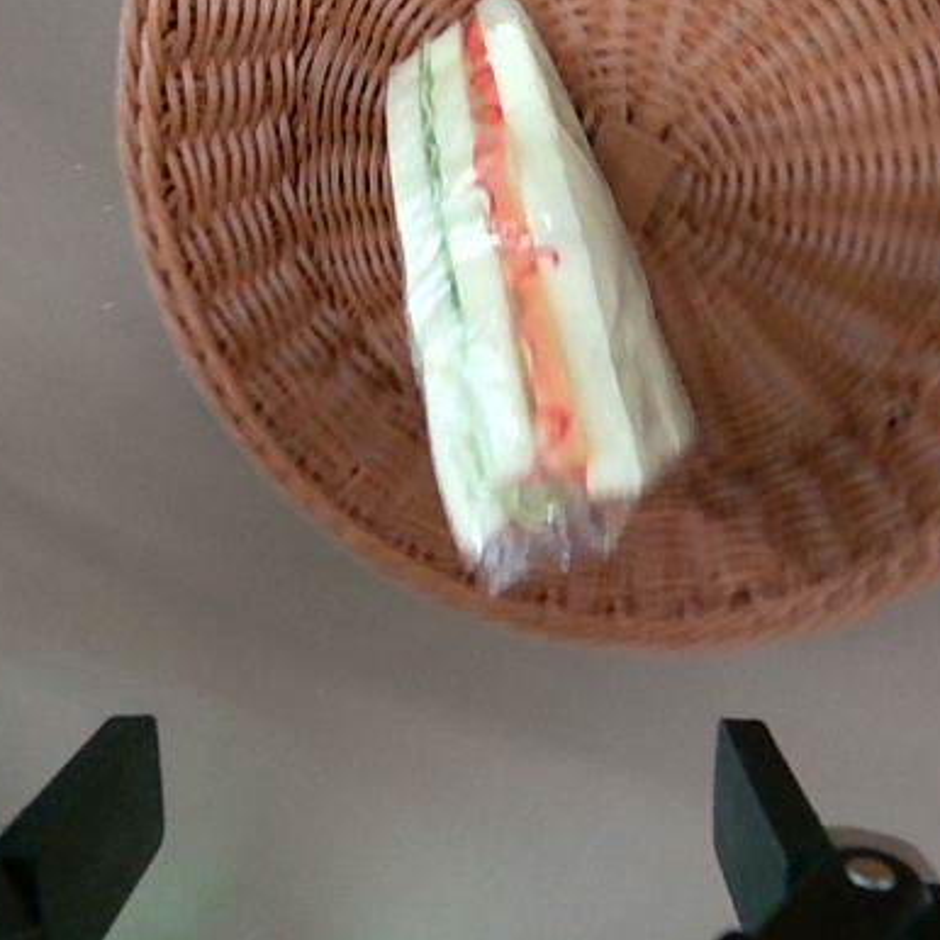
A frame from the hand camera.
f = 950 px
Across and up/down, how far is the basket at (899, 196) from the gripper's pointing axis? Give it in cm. The in-plane displacement from the gripper axis to the basket at (899, 196) amounts to 12.7 centimeters to the right and 10.1 centimeters up.
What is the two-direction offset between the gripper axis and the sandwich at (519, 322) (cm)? It's 1.4 centimeters to the right and 6.7 centimeters up.
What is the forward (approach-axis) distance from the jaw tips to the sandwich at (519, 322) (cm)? 7.1 centimeters or so.
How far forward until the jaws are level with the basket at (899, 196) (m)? About 0.133 meters along the axis.
